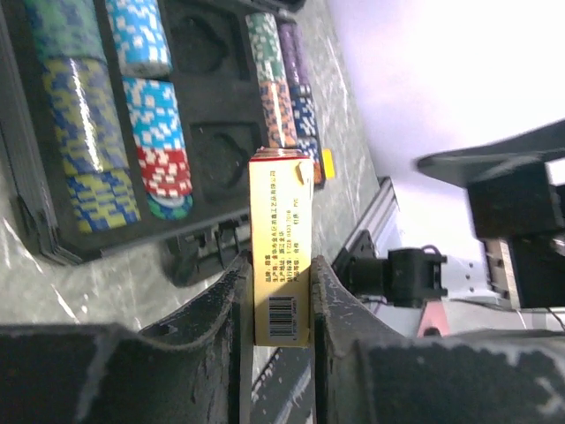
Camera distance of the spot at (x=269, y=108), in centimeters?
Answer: 39.5 centimeters
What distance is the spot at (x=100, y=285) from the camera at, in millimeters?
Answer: 299 millimeters
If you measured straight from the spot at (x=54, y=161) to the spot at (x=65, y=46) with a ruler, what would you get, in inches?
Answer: 2.6 inches
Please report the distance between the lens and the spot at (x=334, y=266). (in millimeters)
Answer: 592 millimeters
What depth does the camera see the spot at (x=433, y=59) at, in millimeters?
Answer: 669 millimeters
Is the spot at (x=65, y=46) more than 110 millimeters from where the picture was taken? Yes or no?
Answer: yes
